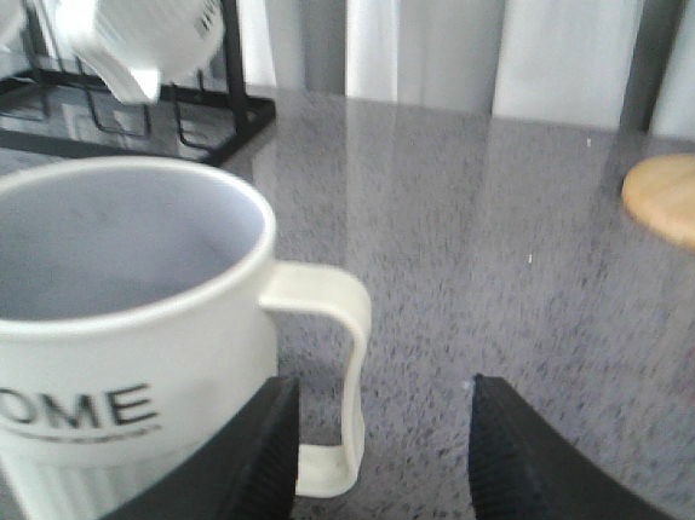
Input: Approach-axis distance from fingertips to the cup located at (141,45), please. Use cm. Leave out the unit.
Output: 26.4
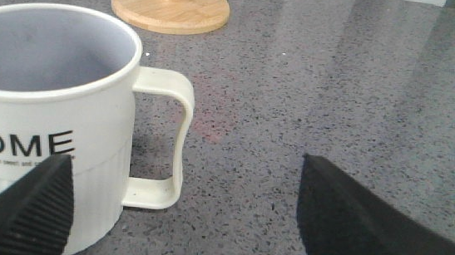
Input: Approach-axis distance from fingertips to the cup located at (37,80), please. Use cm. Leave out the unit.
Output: 10.5
